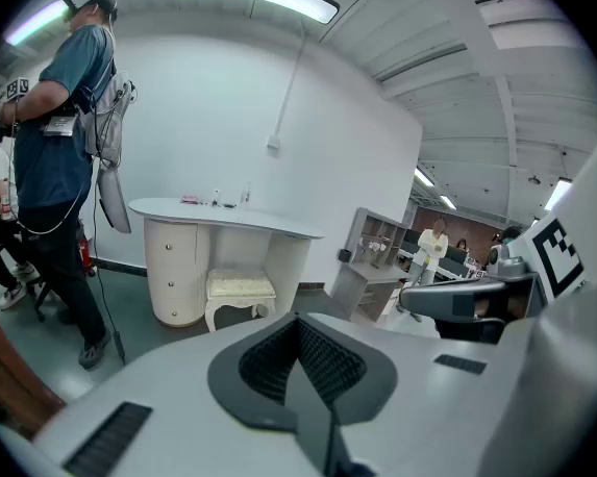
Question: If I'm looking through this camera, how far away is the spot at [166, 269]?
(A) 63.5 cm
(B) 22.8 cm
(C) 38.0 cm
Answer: (A) 63.5 cm

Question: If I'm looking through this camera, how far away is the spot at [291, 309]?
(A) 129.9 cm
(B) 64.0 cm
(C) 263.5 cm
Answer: (A) 129.9 cm

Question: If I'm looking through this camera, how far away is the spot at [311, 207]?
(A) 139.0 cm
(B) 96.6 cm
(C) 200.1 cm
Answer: (A) 139.0 cm

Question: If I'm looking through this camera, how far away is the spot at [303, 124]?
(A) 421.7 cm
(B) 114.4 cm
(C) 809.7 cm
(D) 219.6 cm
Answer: (B) 114.4 cm

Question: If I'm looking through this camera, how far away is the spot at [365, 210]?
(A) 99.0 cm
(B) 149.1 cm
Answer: (B) 149.1 cm

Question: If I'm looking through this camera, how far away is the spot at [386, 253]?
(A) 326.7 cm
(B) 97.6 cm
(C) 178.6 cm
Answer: (C) 178.6 cm

